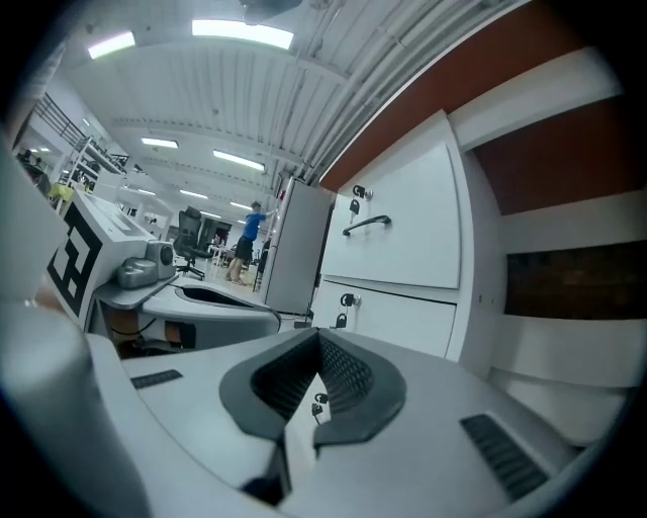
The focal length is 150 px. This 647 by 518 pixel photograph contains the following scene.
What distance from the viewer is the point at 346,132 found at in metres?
1.877

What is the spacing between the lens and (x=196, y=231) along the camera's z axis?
2180 mm

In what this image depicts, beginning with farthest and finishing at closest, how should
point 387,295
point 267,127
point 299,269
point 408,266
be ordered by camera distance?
1. point 267,127
2. point 299,269
3. point 387,295
4. point 408,266

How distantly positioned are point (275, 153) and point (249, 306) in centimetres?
357.5

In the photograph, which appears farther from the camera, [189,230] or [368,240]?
[189,230]

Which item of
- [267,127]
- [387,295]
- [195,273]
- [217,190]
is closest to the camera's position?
[387,295]

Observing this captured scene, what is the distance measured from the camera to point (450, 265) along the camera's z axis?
11.9cm

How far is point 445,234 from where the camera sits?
12.9cm

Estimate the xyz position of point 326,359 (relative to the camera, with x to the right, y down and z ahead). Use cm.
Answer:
(0.3, 7.0, 9.0)

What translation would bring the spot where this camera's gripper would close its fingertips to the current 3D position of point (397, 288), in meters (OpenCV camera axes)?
(0.102, -0.011, 0.071)

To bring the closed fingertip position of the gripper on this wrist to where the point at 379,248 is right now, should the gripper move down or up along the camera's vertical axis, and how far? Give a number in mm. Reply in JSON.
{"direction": "up", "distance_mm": 63}

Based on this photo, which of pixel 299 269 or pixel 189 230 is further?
pixel 189 230

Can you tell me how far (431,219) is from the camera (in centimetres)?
14.7

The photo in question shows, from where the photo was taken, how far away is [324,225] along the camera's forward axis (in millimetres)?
1815

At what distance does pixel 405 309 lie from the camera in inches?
6.28

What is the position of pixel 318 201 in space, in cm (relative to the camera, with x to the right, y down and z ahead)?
(-3.8, -65.0, 180.4)

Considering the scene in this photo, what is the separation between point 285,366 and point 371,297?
174 mm

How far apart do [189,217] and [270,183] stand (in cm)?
247.9

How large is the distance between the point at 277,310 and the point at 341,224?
145.2cm

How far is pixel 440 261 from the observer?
0.129 m

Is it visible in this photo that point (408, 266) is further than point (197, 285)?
Yes

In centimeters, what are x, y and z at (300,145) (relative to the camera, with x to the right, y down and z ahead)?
(-43.2, -222.9, 269.3)

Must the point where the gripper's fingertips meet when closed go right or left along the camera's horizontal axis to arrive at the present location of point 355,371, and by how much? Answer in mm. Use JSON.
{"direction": "right", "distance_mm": 24}

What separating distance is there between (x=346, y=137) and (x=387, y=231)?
257.0 cm

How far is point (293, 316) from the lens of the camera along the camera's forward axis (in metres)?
1.564

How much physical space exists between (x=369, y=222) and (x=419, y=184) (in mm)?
88

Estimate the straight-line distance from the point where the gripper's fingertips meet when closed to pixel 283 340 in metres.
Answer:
0.025
